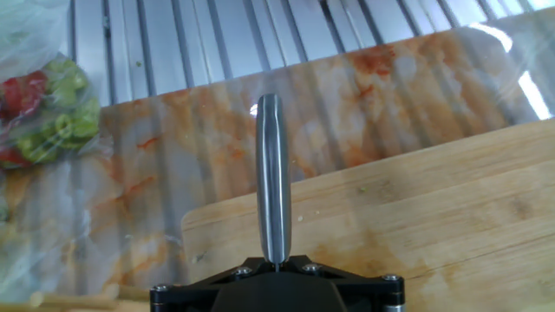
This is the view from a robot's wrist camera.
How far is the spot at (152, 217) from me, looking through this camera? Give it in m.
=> 0.35 m
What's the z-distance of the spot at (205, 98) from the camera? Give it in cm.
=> 40 cm
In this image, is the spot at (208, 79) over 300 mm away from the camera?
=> yes
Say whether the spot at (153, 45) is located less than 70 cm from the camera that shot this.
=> yes
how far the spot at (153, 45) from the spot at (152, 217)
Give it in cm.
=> 20 cm
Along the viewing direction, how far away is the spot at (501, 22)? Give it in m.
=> 0.41 m
